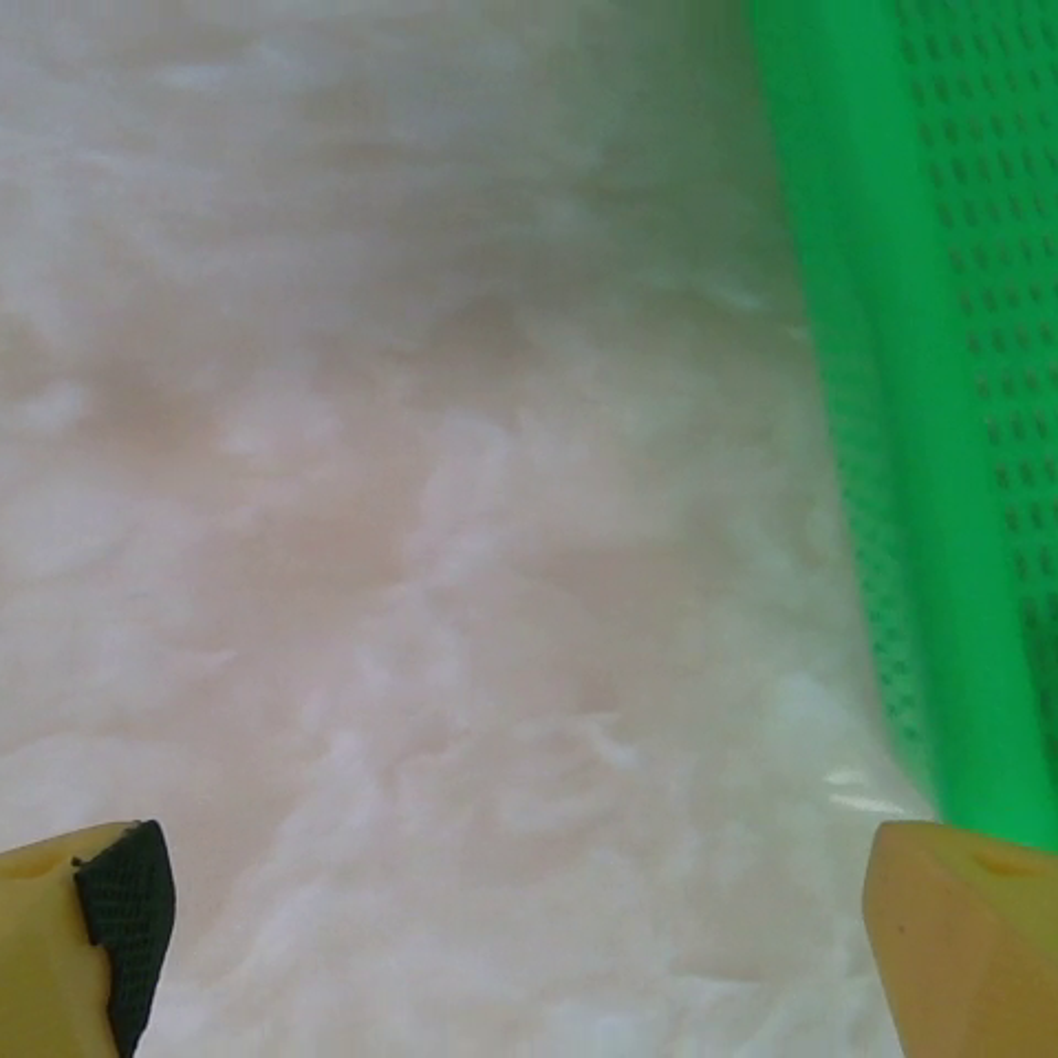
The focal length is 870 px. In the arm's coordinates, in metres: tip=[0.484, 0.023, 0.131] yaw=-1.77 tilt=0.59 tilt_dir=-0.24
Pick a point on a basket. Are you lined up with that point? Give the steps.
Basket: at (999, 164)
Spot straight below the gripper: (499, 750)
Gap right in the picture ≈ 0.134 m
Gap up in the picture ≈ 0.154 m
Picture right, in the arm's axes = (cos(yaw), sin(yaw)) = (cos(-1.77), sin(-1.77)) = (-0.198, -0.980)
Picture up, in the arm's axes = (-sin(yaw), cos(yaw)) = (0.980, -0.198)
Move = gap right * picture right + gap up * picture up = 0.134 * (-0.198, -0.980) + 0.154 * (0.980, -0.198) = (0.124, -0.162) m
Target = tip + move = (0.484, 0.023) + (0.124, -0.162) = (0.608, -0.139) m
Distance to move = sqrt(0.124^2 + (-0.162)^2) = 0.204 m
Lined up (within 0.02 m)? 0.204 >= 0.02, so no
